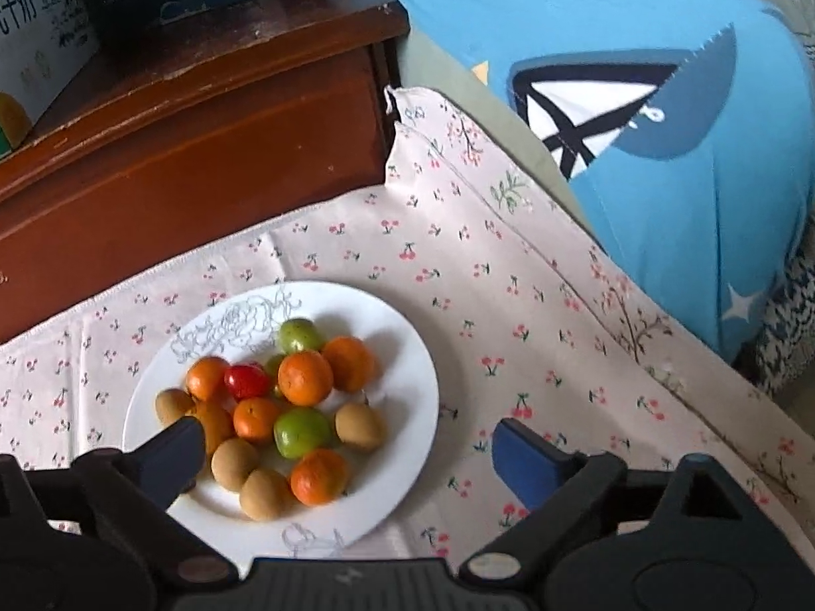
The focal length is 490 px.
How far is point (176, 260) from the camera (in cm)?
42.4
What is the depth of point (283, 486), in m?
0.250
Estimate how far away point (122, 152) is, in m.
0.341
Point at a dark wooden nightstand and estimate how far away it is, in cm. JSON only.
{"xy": [246, 114], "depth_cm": 36.0}
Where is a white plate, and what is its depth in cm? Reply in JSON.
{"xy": [239, 330], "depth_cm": 35.1}
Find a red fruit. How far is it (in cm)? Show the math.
Pixel: (246, 381)
Edges: (225, 384), (270, 377)
Size in pixels = sqrt((270 - 225)^2 + (384 - 377)^2) = 46 px
Real size: about 2.8 cm
Distance = focal length * real size / size in pixels = 490 * 2.8 / 46 = 29.8 cm
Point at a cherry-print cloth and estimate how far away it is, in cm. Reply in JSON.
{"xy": [533, 330], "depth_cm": 30.7}
